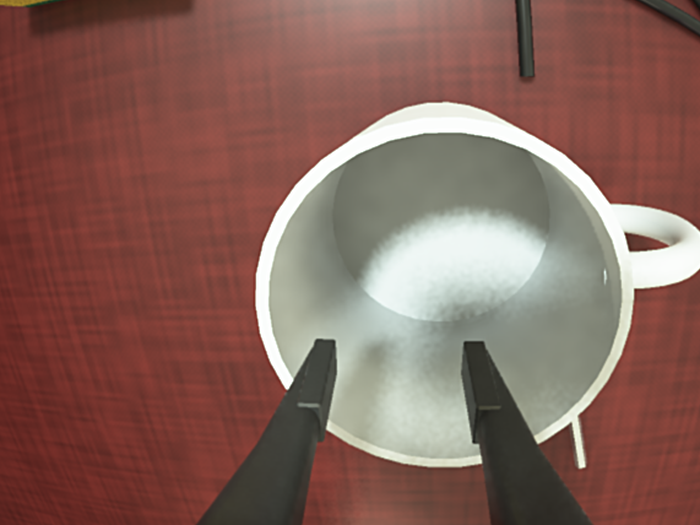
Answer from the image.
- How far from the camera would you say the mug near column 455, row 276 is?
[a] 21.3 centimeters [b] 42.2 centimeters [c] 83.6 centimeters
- a
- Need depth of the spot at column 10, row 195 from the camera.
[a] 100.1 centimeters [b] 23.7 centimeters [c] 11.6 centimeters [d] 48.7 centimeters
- b
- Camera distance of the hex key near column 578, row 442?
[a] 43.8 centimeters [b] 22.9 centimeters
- b
